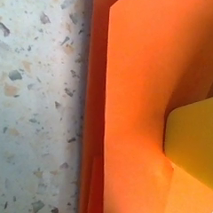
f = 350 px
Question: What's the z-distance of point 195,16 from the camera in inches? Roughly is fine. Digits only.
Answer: 4

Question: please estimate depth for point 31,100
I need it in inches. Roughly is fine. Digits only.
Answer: 3

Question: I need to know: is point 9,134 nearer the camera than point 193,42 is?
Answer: Yep

